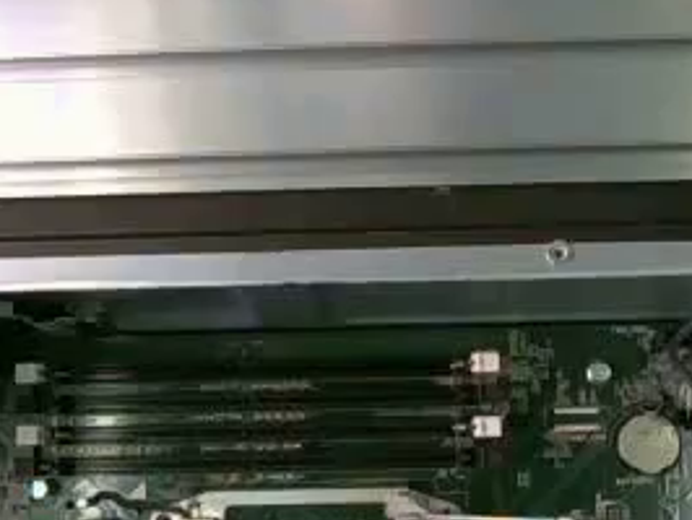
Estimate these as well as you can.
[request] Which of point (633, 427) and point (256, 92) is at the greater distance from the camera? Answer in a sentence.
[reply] The farther one is point (256, 92).
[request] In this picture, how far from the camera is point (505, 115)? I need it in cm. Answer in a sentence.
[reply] That's 38.3 centimeters.
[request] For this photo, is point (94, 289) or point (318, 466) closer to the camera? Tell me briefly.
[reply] Point (94, 289), by the look of it.
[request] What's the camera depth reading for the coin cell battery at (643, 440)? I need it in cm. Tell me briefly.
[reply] Roughly 33.3 centimeters.
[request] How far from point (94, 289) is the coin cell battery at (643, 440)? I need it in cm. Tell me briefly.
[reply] Estimated: 20.4 centimeters.
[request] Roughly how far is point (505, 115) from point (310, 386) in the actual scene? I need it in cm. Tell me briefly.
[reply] Just about 12.5 centimeters.
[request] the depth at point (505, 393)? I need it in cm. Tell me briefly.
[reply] Roughly 34.0 centimeters from the viewpoint.
